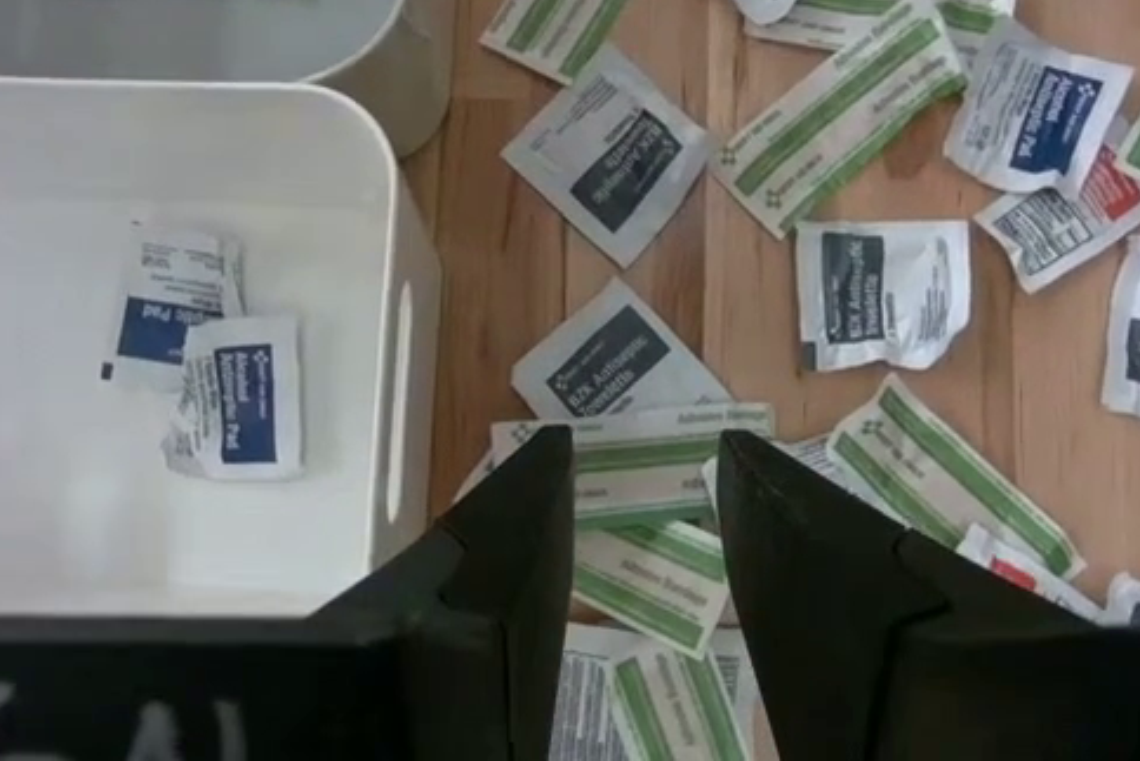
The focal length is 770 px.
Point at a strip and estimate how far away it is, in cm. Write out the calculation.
Location: (825, 128)
Opposite edges: (739, 202), (942, 34)
Span in pixels = √((942 - 739)² + (202 - 34)²) = 264 px
Physical span ≈ 8.2 cm
Distance = focal length × physical span / span in pixels = 770 × 8.2 / 264 = 23.9 cm
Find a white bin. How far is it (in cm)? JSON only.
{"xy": [12, 510], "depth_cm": 23.9}
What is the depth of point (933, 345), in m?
0.235
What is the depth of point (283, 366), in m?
0.236
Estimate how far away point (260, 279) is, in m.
0.244
